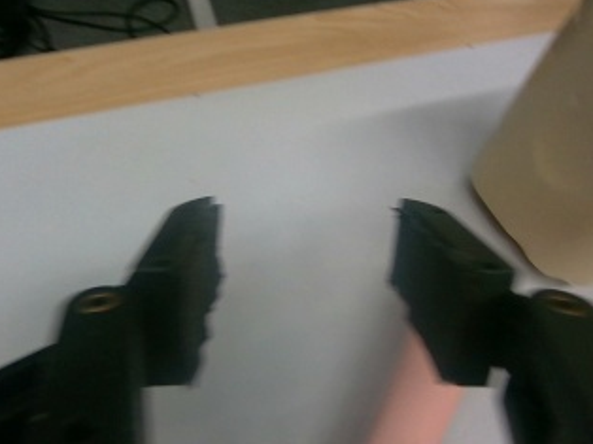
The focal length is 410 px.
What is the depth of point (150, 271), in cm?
7.4
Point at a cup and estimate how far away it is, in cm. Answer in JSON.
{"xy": [586, 150], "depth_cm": 15.0}
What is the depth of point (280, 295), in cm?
18.6
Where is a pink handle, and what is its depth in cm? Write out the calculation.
Position in the image: (418, 409)
Edge pixels: (391, 388), (455, 411)
Size in pixels = sqrt((455 - 391)^2 + (411 - 388)^2) = 68 px
Physical size ≈ 2.3 cm
Depth = focal length * physical size / size in pixels = 410 * 2.3 / 68 = 13.9 cm
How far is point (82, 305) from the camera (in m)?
0.070
